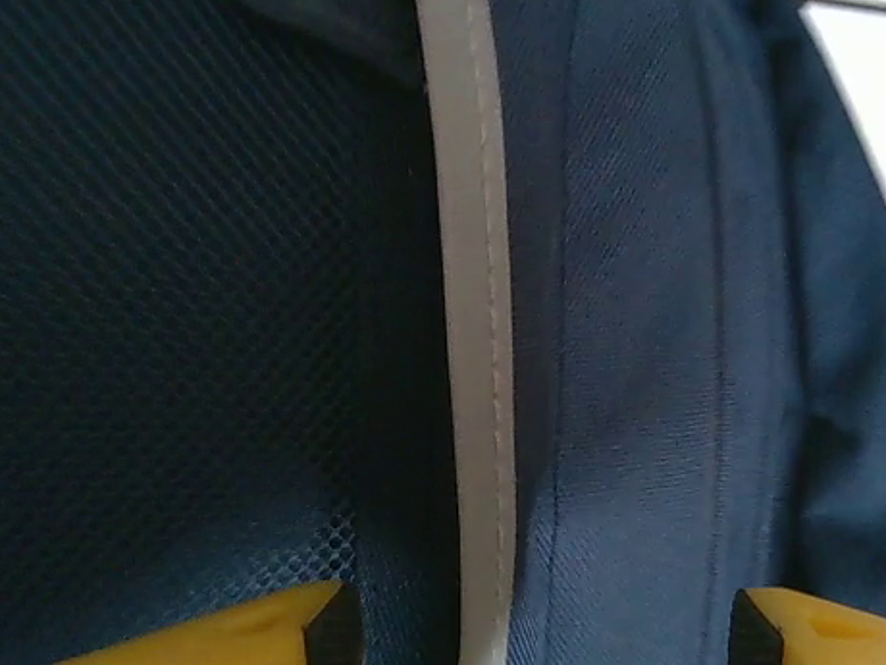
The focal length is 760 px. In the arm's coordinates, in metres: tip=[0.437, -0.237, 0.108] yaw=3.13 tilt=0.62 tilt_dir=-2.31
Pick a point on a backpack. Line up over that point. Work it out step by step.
Backpack: pixel (415, 239)
Where the gripper would land: (508, 595)
Gap right in the picture ≈ -0.013 m
Gap up in the picture ≈ 0.048 m
Picture right, in the arm's axes = (cos(yaw), sin(yaw)) = (cos(3.13), sin(3.13)) = (-1.000, 0.012)
Picture up, in the arm's axes = (-sin(yaw), cos(yaw)) = (-0.012, -1.000)
Move = gap right × picture right + gap up × picture up = -0.013 × (-1.000, 0.012) + 0.048 × (-0.012, -1.000) = (0.012, -0.048) m
New position = tip + move = (0.437, -0.237) + (0.012, -0.048) = (0.449, -0.285) m
Distance to move = √(0.012² + (-0.048)²) = 0.049 m
Lined up to begin with (within 0.02 m)? 0.049 ≥ 0.02, so no
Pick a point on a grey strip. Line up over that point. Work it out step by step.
Grey strip: pixel (453, 14)
Where the gripper would land: (508, 595)
Gap right in the picture ≈ -0.012 m
Gap up in the picture ≈ 0.073 m
Picture right, in the arm's axes = (cos(yaw), sin(yaw)) = (cos(3.13), sin(3.13)) = (-1.000, 0.012)
Picture up, in the arm's axes = (-sin(yaw), cos(yaw)) = (-0.012, -1.000)
Move = gap right × picture right + gap up × picture up = -0.012 × (-1.000, 0.012) + 0.073 × (-0.012, -1.000) = (0.011, -0.073) m
New position = tip + move = (0.437, -0.237) + (0.011, -0.073) = (0.448, -0.310) m
Distance to move = √(0.011² + (-0.073)²) = 0.074 m
Lined up to begin with (within 0.02 m)? 0.074 ≥ 0.02, so no
